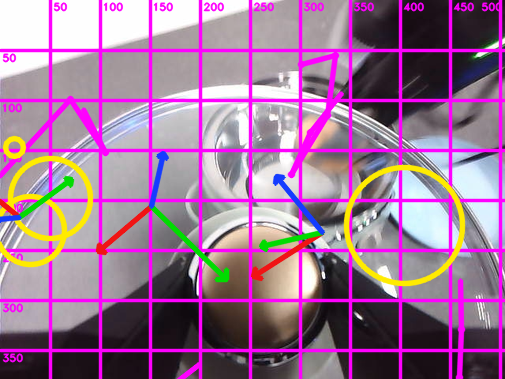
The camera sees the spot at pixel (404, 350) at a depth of 7.0 cm.
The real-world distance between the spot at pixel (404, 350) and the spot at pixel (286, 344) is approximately 3.9 cm.
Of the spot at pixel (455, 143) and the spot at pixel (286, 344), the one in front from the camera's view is the spot at pixel (286, 344).
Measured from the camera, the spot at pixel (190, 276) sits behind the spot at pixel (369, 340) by 2.7 cm.
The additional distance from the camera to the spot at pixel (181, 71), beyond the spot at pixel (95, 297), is 24.5 cm.
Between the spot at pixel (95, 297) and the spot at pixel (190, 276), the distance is 42.2 cm.
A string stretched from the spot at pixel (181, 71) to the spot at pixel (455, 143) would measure 51.6 cm.
